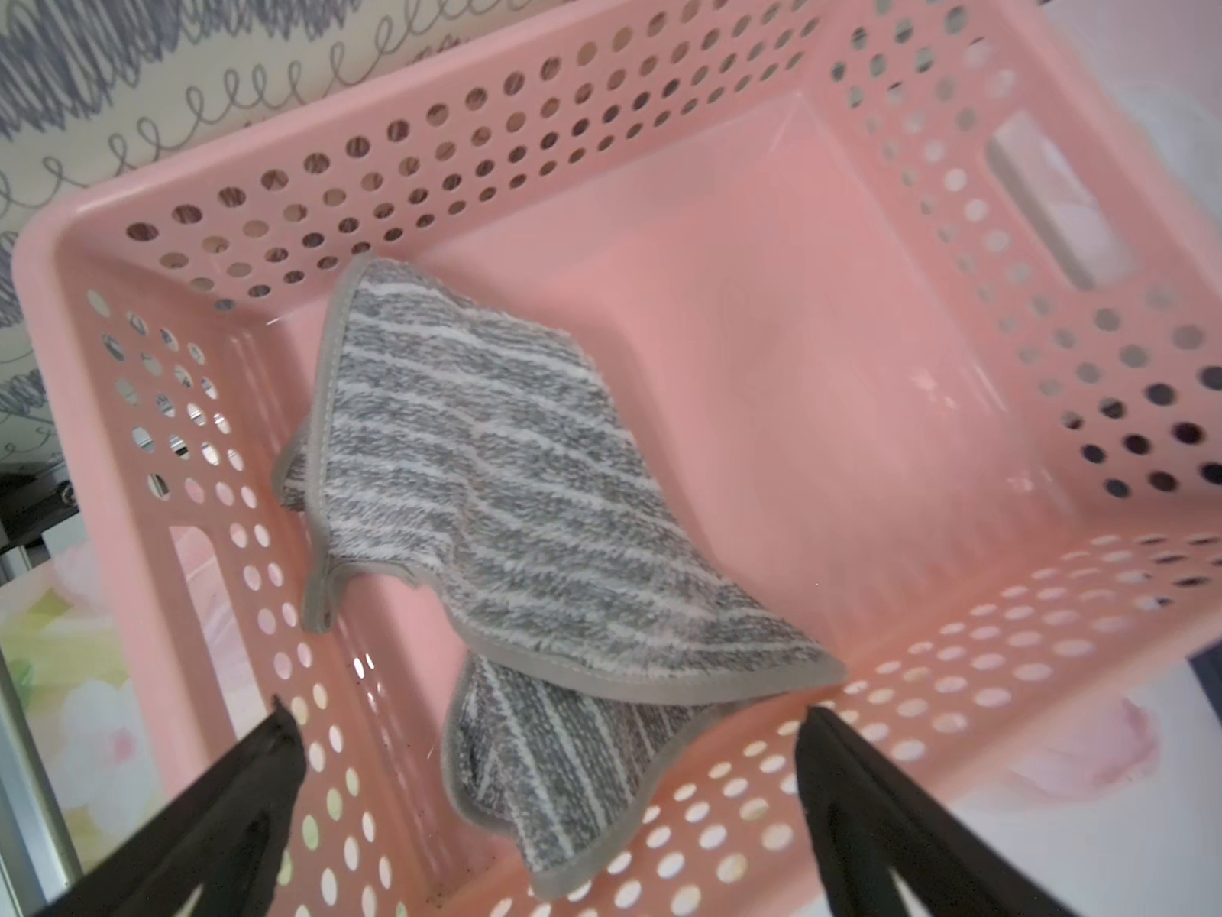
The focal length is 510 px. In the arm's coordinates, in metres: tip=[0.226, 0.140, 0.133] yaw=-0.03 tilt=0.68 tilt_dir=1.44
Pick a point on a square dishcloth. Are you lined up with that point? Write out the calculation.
Square dishcloth: at (517, 507)
Going straight down, the gripper lands at: (533, 660)
Error right in the picture ≈ -0.006 m
Error up in the picture ≈ 0.047 m
Picture right, in the arm's axes = (cos(yaw), sin(yaw)) = (cos(-0.03), sin(-0.03)) = (1.000, -0.030)
Picture up, in the arm's axes = (-sin(yaw), cos(yaw)) = (0.030, 1.000)
Move = error right × picture right + error up × picture up = -0.006 × (1.000, -0.030) + 0.047 × (0.030, 1.000) = (-0.005, 0.047) m
Goal = tip + move = (0.226, 0.140) + (-0.005, 0.047) = (0.221, 0.187) m
Distance to move = √((-0.005)² + 0.047²) = 0.047 m
Lined up (within 0.02 m)? 0.047 ≥ 0.02, so no
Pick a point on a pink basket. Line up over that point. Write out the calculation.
Pink basket: at (65, 334)
Going straight down, the gripper lands at: (533, 660)
Error right in the picture ≈ -0.135 m
Error up in the picture ≈ 0.090 m
Picture right, in the arm's axes = (cos(yaw), sin(yaw)) = (cos(-0.03), sin(-0.03)) = (1.000, -0.030)
Picture up, in the arm's axes = (-sin(yaw), cos(yaw)) = (0.030, 1.000)
Move = error right × picture right + error up × picture up = -0.135 × (1.000, -0.030) + 0.090 × (0.030, 1.000) = (-0.132, 0.094) m
Goal = tip + move = (0.226, 0.140) + (-0.132, 0.094) = (0.094, 0.234) m
Distance to move = √((-0.132)² + 0.094²) = 0.162 m
Already lined up (within 0.02 m)? 0.162 ≥ 0.02, so no
